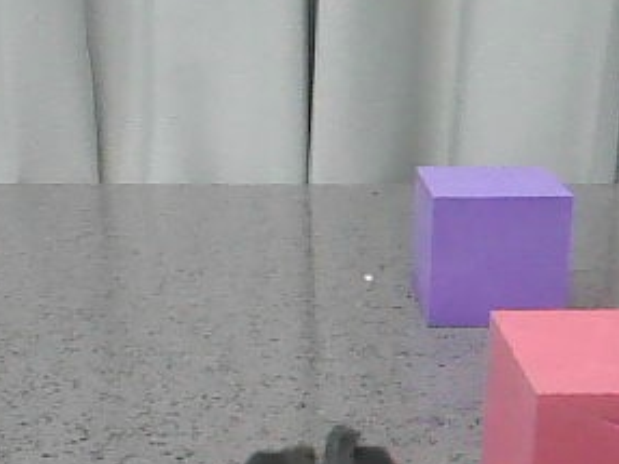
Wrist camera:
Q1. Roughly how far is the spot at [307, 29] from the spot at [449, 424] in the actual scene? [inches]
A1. about 14.7 inches

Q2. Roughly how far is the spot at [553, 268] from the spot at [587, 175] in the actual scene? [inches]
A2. about 10.5 inches

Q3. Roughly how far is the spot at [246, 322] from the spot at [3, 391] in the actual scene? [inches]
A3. about 4.5 inches

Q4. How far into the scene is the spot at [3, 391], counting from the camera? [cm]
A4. about 40.6 centimetres

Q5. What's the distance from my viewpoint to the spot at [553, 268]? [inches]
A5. about 18.4 inches

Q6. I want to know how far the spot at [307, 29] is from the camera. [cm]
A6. about 69.3 centimetres

